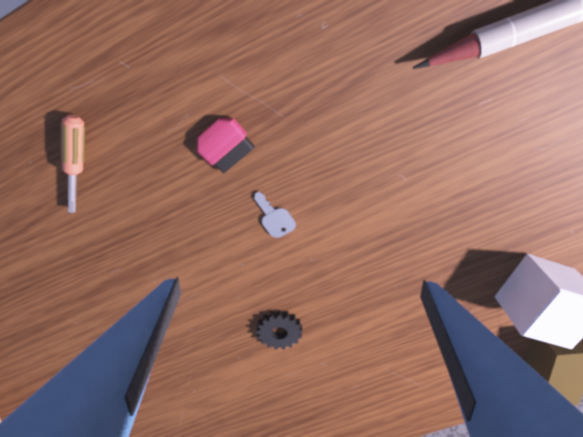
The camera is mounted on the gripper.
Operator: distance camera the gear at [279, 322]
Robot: Approx. 355 mm.
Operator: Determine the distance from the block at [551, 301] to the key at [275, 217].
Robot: Approx. 211 mm.
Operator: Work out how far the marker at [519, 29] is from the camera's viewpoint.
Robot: Approx. 237 mm.
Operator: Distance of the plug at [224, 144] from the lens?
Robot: Approx. 274 mm.
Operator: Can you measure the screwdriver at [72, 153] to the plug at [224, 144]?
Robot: Approx. 100 mm.
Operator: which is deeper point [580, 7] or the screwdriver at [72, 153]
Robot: The screwdriver at [72, 153].
